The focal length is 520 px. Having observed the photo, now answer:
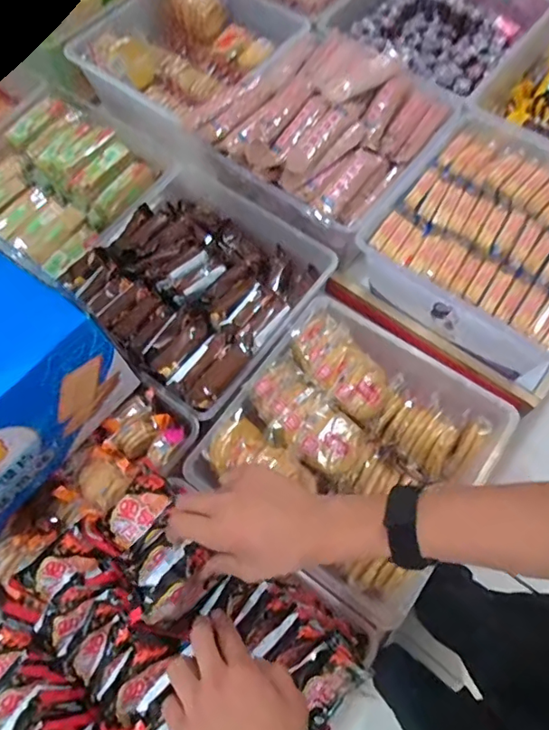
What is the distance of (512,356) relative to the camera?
65.3 centimetres

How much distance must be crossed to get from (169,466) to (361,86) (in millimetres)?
542

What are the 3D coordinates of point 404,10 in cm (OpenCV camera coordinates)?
(21.4, -58.1, 85.4)

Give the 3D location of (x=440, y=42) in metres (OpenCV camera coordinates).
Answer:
(0.269, -0.525, 0.845)

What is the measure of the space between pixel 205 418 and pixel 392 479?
0.807 feet

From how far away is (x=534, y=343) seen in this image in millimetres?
609

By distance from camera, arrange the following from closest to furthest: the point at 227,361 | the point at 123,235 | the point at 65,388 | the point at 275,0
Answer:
1. the point at 65,388
2. the point at 227,361
3. the point at 123,235
4. the point at 275,0

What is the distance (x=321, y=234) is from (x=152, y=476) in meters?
0.396

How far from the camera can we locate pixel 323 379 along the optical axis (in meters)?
0.636

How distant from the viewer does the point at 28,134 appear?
78.4 cm

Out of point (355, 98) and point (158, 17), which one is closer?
point (355, 98)

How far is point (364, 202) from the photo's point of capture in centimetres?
70.0

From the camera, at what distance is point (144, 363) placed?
651mm

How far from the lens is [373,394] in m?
0.644

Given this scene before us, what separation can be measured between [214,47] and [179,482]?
0.683 meters

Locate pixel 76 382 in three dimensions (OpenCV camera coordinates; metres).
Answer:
(-0.202, 0.018, 0.537)

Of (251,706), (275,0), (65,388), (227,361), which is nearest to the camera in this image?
(251,706)

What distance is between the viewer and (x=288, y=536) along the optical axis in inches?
16.04

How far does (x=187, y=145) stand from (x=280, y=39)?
266 mm

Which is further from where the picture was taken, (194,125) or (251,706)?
(194,125)

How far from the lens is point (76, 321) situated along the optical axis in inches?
18.89

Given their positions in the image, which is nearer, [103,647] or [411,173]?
[103,647]

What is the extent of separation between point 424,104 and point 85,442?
63.0cm
